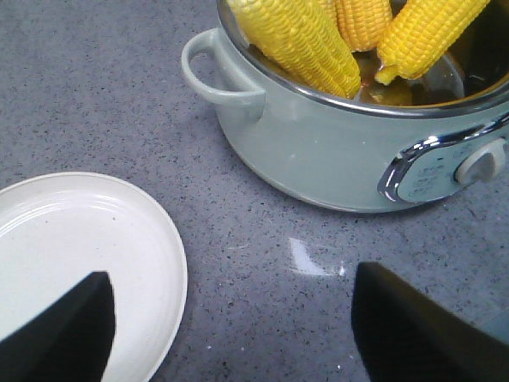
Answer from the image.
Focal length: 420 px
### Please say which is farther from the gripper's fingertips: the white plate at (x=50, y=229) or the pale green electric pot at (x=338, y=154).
The white plate

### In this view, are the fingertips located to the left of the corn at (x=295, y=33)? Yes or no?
Yes

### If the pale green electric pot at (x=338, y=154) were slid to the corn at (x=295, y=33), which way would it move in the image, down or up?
Up

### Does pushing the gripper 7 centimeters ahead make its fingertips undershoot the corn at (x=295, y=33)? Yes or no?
Yes

